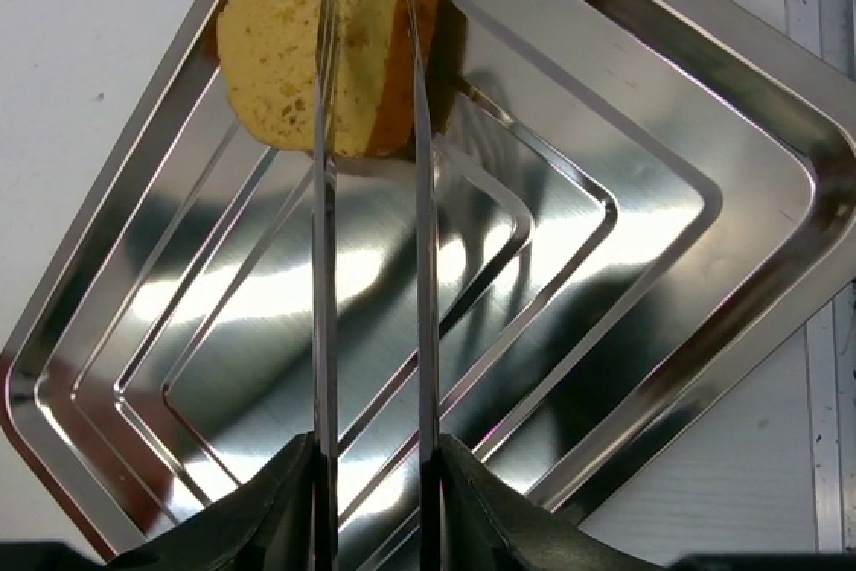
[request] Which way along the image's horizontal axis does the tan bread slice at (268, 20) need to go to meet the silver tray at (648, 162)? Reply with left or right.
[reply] right
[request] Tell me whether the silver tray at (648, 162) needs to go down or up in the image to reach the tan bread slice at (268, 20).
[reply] up
